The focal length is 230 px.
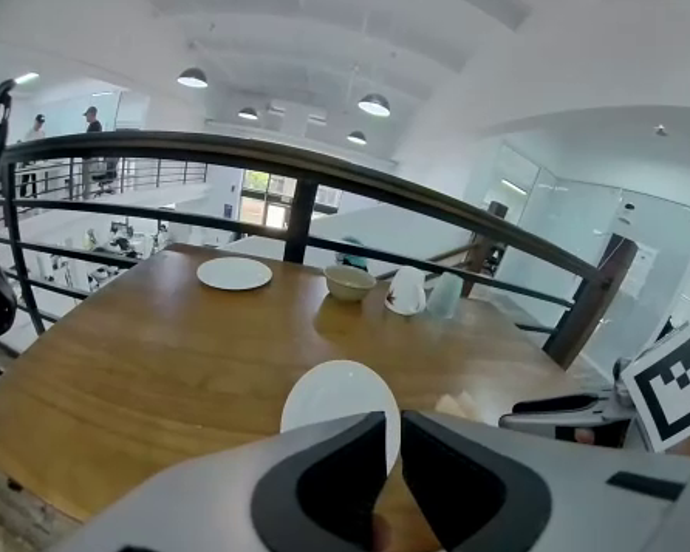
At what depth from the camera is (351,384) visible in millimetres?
273

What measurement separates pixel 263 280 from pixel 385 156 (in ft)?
17.45

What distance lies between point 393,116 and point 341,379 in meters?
5.20

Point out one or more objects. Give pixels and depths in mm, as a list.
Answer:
- plate (339, 396): 255 mm

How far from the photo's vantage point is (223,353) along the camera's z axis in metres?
0.29

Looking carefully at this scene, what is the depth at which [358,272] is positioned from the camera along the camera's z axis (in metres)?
0.54

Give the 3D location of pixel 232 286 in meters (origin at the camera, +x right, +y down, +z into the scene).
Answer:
(-0.212, 0.017, 0.437)

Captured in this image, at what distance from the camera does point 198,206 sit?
4.47 m

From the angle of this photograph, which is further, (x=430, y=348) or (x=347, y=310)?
(x=347, y=310)

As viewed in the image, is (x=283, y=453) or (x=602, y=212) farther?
(x=602, y=212)

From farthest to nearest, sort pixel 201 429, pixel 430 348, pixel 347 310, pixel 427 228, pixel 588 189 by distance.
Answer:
pixel 588 189 → pixel 427 228 → pixel 347 310 → pixel 430 348 → pixel 201 429

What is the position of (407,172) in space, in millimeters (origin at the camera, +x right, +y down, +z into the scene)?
(1188, -2100, 4435)

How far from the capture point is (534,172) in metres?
3.10

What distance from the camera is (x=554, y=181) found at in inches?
124.74

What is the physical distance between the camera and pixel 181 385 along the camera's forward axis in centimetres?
22.7

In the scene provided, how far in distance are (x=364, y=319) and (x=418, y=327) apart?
117 millimetres

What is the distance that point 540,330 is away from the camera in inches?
37.40

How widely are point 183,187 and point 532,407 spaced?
564.2 cm
